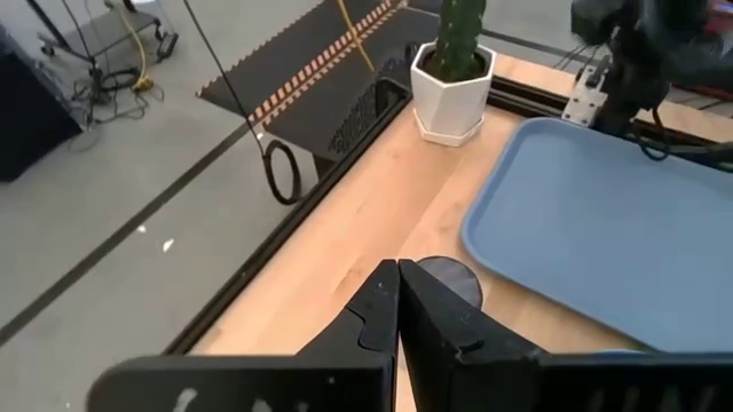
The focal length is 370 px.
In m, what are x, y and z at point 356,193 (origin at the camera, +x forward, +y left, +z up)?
(0.628, 0.021, 0.026)

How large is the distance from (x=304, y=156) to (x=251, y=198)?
0.311 metres

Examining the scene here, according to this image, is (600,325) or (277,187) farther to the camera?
(277,187)

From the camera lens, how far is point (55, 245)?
1548 mm

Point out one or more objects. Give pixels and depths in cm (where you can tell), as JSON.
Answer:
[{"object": "cactus", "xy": [459, 40], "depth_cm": 55.9}, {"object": "cup", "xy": [450, 280]}, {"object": "tray", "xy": [596, 229], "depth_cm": 56.5}]

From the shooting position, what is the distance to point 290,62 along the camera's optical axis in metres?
2.054

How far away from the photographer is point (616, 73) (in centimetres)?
58.6

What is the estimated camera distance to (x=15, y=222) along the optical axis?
63.97 inches

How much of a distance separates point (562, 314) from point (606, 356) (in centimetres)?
53.3

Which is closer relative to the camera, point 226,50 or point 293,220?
point 293,220

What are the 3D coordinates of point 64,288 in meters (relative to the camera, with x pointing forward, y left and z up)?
(1.432, 1.191, -0.312)

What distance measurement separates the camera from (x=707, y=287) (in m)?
0.503

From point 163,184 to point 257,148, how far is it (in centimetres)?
45.8

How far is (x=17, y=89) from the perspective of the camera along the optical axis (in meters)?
1.642

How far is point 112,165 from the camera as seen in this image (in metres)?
1.794

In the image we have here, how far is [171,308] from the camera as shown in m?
1.363

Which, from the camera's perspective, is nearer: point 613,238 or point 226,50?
point 613,238

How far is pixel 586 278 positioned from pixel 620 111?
12.18 inches
